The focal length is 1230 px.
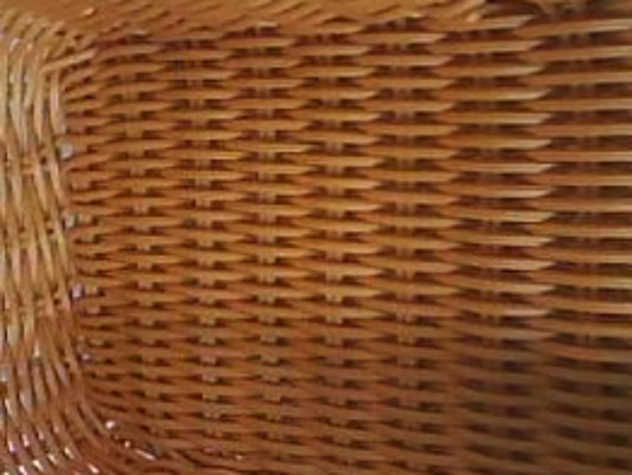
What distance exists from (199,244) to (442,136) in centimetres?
8.0

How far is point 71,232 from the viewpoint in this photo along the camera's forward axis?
363 mm

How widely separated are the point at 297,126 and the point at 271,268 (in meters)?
0.038

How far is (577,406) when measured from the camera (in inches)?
11.04

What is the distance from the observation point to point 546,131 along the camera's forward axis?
0.276 metres

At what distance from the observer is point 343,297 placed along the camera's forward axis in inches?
12.30

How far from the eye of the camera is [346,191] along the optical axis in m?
0.308

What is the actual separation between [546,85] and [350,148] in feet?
0.168

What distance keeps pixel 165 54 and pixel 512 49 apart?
10.0cm

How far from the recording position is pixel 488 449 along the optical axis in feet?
0.966

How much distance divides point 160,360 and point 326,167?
0.267 feet

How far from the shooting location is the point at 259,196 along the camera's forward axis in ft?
1.059

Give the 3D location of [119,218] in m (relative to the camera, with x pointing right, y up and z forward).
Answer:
(-0.056, 0.006, 0.352)

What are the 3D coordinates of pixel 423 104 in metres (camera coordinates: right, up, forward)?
(0.024, 0.030, 0.292)

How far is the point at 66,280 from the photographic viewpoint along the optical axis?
36.5cm

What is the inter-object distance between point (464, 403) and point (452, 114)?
2.66 inches

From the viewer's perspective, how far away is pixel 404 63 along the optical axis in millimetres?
294

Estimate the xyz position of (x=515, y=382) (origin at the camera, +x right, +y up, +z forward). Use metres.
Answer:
(0.045, -0.033, 0.288)
